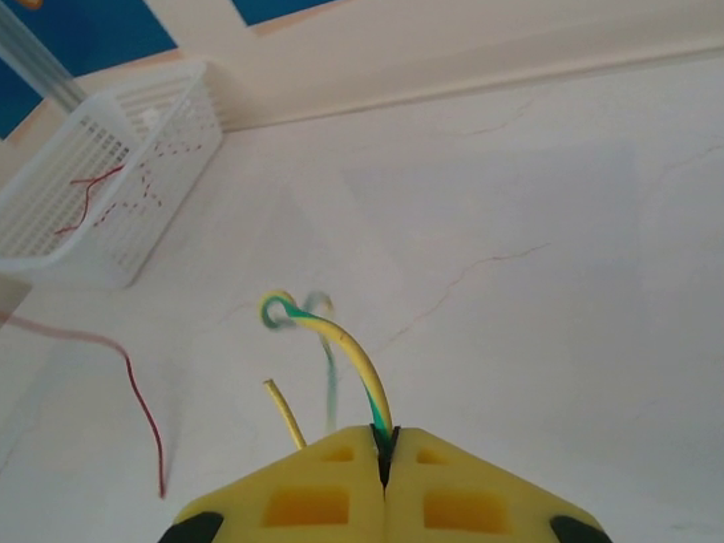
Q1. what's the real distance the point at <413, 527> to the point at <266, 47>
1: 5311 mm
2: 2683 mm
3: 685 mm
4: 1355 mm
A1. 3

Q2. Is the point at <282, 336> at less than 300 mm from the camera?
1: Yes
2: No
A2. 2

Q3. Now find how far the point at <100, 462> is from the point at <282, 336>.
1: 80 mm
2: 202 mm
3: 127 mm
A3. 2

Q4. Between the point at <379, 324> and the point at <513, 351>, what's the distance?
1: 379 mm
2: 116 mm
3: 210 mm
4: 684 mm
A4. 2

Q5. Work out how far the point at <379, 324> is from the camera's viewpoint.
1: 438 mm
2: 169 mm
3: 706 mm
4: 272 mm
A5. 1

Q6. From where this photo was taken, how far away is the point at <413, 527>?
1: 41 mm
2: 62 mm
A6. 2

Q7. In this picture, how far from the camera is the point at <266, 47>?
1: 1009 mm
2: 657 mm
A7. 2

